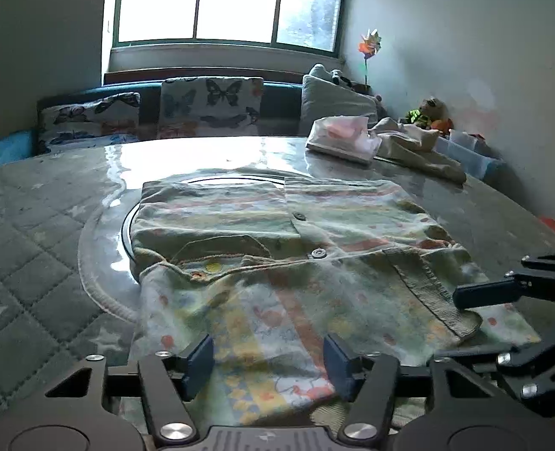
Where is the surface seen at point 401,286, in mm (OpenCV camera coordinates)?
(95, 45, 224)

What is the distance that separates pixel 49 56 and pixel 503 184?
2.819 m

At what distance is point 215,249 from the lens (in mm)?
252

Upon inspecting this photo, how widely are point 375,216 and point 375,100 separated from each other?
220.5 centimetres

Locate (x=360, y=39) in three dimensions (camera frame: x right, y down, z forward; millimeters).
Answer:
(767, -1753, 2490)

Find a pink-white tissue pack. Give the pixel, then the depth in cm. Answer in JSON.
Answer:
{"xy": [341, 139], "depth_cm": 54.9}

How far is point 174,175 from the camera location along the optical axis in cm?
40.4

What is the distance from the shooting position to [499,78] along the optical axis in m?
1.381

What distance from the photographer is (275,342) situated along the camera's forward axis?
0.531 feet

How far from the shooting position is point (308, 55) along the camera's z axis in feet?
8.678

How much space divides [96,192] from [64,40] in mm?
1848

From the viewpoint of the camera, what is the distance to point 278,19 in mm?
2486

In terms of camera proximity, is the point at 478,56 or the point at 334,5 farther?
the point at 334,5

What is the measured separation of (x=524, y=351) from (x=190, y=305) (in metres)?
0.195

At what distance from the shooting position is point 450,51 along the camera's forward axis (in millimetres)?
1664

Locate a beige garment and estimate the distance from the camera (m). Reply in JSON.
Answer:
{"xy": [415, 149], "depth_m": 0.623}

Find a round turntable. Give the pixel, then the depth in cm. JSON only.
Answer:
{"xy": [127, 221], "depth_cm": 29.2}

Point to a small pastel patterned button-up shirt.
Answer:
(288, 259)

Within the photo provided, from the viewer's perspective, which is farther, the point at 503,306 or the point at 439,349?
the point at 503,306

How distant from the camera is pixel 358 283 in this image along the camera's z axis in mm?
211

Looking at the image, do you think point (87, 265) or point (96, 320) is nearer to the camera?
point (96, 320)
